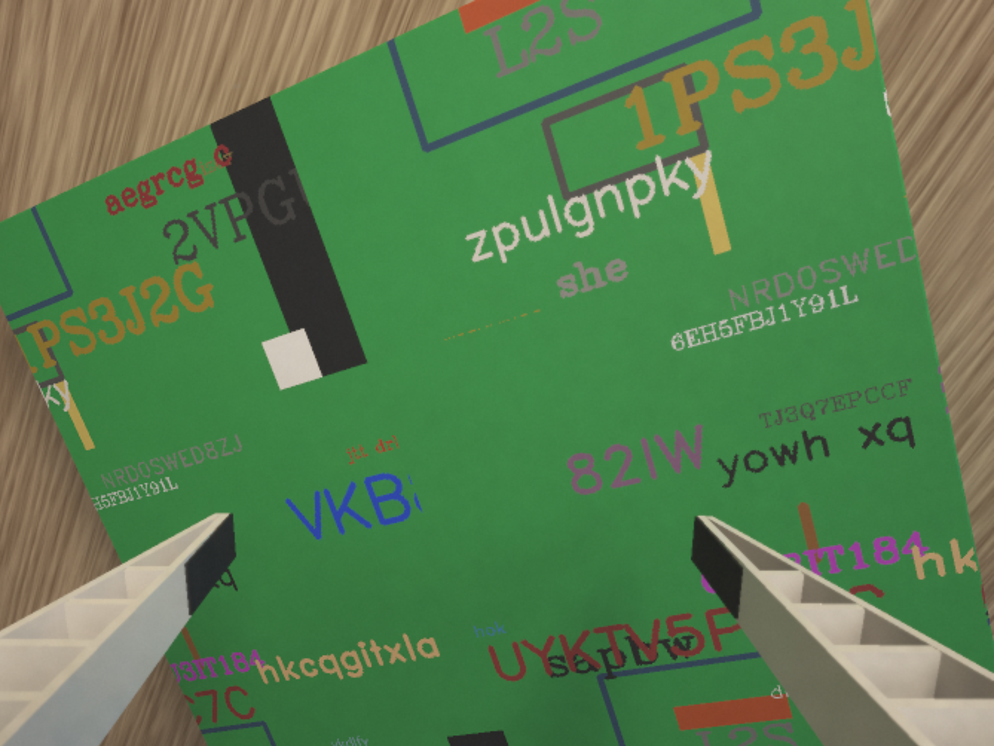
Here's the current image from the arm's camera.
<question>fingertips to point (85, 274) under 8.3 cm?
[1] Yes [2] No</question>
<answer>[2] No</answer>
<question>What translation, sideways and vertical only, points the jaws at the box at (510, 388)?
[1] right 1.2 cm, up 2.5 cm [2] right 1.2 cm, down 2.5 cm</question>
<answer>[1] right 1.2 cm, up 2.5 cm</answer>
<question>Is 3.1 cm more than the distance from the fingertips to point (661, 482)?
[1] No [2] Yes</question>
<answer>[1] No</answer>
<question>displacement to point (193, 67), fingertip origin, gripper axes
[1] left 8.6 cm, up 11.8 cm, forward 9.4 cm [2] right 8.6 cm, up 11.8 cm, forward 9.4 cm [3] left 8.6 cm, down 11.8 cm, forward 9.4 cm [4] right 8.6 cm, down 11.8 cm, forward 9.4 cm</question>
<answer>[1] left 8.6 cm, up 11.8 cm, forward 9.4 cm</answer>
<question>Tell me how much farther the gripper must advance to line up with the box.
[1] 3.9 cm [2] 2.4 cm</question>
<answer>[1] 3.9 cm</answer>
